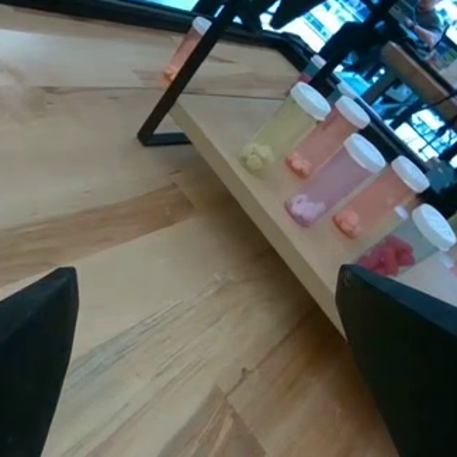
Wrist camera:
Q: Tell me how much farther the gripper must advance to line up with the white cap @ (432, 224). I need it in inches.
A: The white cap @ (432, 224) is 5 inches ahead.
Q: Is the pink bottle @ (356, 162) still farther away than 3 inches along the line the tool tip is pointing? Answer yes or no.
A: yes
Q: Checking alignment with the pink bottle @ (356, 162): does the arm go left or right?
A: Right, as far as I can tell.
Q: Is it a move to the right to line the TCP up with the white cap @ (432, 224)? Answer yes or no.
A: yes
